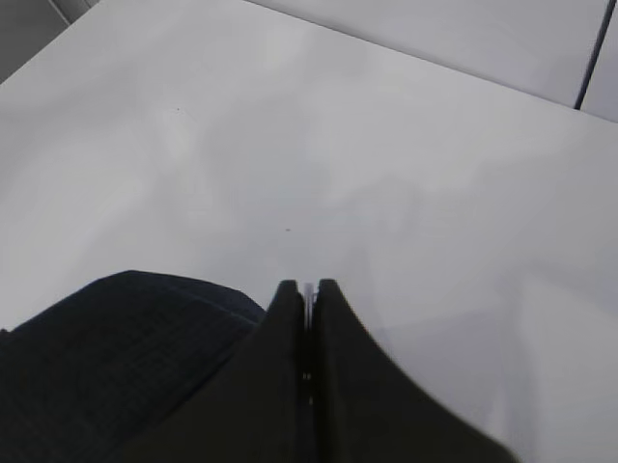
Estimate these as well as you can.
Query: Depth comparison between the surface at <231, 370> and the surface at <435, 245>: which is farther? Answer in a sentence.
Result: The more distant is the surface at <435, 245>.
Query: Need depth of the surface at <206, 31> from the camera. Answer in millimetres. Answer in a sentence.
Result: I'd say 474 millimetres.
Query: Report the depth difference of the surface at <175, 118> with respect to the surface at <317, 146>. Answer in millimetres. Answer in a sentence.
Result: Depth difference is 57 millimetres.
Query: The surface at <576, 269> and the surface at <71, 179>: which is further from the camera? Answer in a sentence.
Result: The surface at <71, 179>, it's more distant.
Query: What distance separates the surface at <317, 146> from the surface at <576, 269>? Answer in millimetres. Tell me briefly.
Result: Just about 193 millimetres.
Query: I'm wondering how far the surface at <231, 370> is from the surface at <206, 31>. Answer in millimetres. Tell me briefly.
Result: Around 455 millimetres, point to point.
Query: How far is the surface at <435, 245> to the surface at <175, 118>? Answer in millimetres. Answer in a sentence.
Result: It's about 256 millimetres.
